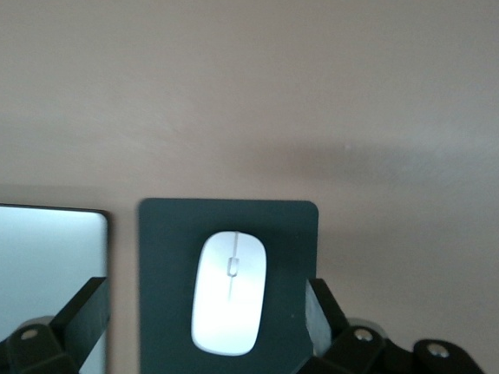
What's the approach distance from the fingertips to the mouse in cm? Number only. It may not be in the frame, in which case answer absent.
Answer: 11.5
